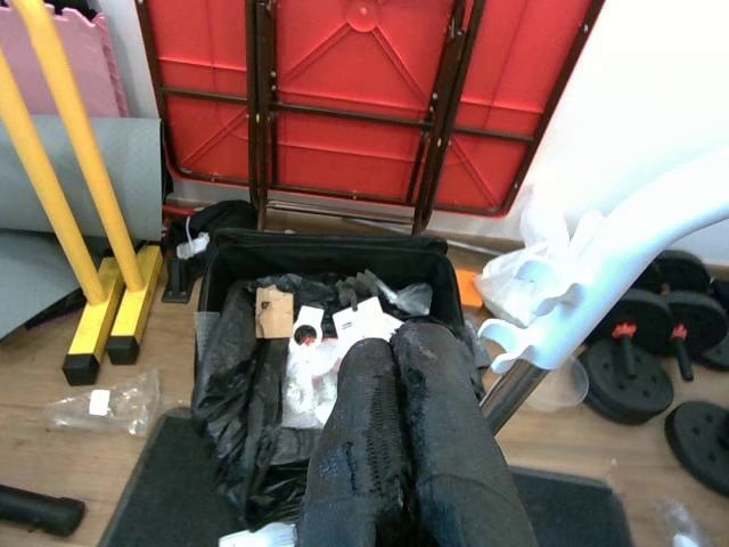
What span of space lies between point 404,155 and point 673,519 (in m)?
0.93

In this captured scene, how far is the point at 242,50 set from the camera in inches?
35.74

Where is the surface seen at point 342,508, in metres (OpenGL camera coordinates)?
(-0.005, -0.034, -0.065)

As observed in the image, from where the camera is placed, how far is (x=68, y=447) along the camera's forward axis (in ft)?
2.79

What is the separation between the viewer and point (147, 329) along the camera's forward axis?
1.04 meters

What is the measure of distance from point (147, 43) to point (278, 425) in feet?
2.52

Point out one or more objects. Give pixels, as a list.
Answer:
- clear wrapper (108, 400)

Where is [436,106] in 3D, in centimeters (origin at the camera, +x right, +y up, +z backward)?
(13.1, 34.4, -95.4)

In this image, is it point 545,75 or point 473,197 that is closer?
point 545,75

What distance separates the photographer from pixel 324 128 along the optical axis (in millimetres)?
1018

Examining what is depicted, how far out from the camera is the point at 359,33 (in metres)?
0.88

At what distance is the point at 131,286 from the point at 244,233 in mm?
370

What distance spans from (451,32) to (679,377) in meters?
0.99

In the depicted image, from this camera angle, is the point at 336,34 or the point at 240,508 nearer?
the point at 240,508

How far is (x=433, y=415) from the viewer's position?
0.227 feet

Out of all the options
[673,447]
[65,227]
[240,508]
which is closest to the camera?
[240,508]

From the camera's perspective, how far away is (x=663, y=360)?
1172 millimetres

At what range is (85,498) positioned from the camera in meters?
0.80
